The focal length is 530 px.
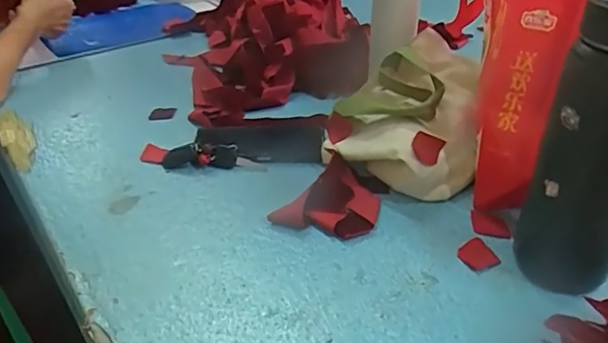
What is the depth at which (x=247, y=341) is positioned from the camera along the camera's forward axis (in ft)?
1.359

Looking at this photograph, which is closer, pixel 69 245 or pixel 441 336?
pixel 441 336

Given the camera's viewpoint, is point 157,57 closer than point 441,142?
No

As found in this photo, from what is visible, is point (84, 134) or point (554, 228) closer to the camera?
point (554, 228)

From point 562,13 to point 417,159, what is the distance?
189 mm

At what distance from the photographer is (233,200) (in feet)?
1.896

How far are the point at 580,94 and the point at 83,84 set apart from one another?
736mm

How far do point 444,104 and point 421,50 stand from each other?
0.094 meters

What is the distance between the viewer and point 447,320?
43.4cm

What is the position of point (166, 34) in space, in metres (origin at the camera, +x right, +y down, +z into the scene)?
(-0.273, -0.271, 1.042)

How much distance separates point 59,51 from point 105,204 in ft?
1.781

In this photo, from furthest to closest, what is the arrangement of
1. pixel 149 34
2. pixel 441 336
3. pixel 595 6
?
pixel 149 34
pixel 441 336
pixel 595 6

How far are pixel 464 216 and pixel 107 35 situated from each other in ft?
2.730

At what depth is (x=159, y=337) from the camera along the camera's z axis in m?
0.418

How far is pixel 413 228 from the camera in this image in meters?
0.538

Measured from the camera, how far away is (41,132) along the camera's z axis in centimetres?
69.8

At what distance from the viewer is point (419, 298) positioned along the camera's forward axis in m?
0.454

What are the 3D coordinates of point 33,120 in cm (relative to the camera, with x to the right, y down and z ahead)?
(-37.7, -7.1, 73.4)

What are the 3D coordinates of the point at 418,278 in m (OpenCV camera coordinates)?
(0.103, 0.096, 0.473)

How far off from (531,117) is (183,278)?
35.9 cm

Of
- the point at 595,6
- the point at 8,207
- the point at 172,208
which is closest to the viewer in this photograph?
the point at 595,6

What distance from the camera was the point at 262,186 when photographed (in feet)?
1.978

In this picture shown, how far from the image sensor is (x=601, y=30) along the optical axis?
36.2cm
